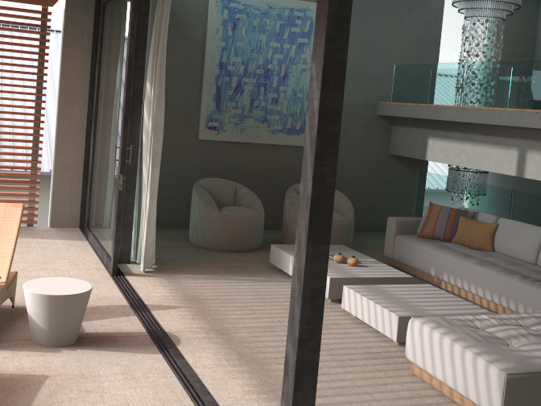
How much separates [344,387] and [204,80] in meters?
5.75

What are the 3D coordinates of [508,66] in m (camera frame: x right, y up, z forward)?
(2.79, 1.60, 8.29)

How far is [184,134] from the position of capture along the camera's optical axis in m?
9.56

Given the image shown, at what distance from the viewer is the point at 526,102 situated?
8007mm

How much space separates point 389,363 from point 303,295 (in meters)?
2.16

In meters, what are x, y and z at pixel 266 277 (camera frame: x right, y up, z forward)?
(-0.05, -0.76, 7.43)

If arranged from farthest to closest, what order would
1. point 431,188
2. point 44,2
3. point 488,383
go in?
point 431,188 → point 44,2 → point 488,383

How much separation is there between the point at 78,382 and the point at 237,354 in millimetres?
1173

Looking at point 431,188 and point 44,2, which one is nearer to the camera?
point 44,2

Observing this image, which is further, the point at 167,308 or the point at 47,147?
the point at 47,147

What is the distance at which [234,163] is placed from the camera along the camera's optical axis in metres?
9.89

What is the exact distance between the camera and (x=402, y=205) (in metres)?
11.0

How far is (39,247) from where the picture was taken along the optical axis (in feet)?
26.0

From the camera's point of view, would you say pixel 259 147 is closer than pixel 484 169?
No

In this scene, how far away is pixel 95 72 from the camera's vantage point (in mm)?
8981

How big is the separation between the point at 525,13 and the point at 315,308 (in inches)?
377

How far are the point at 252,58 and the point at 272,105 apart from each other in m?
0.73

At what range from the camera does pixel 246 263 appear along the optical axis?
8.02 m

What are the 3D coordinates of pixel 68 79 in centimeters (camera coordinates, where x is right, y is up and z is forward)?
(-257, 156, 887)

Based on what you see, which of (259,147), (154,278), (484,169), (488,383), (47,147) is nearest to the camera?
(488,383)

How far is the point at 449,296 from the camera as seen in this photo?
6330 mm

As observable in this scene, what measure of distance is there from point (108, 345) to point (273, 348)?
119 centimetres

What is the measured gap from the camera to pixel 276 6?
973cm
